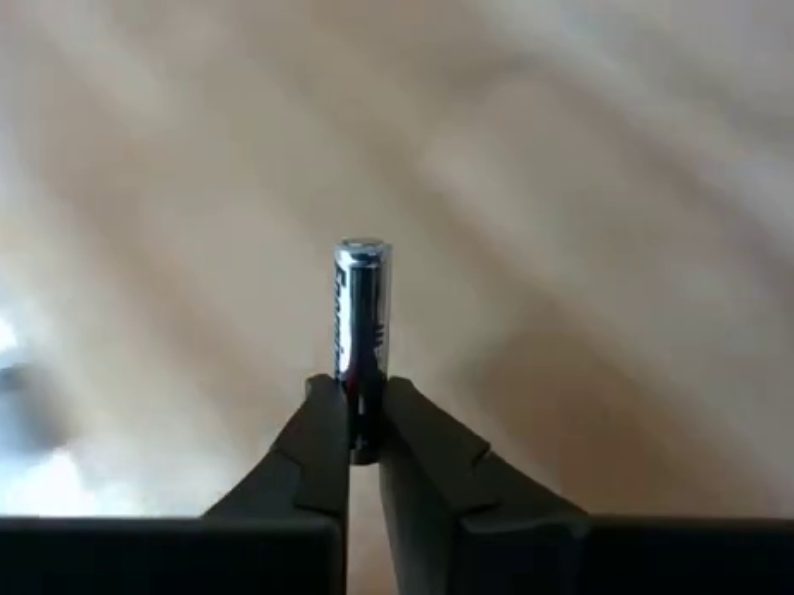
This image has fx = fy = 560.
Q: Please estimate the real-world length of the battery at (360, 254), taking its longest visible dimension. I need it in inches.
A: The length of the battery at (360, 254) is about 1.5 in.
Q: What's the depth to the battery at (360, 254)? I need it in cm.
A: Along the camera's viewing axis, the battery at (360, 254) is 9.3 cm out.
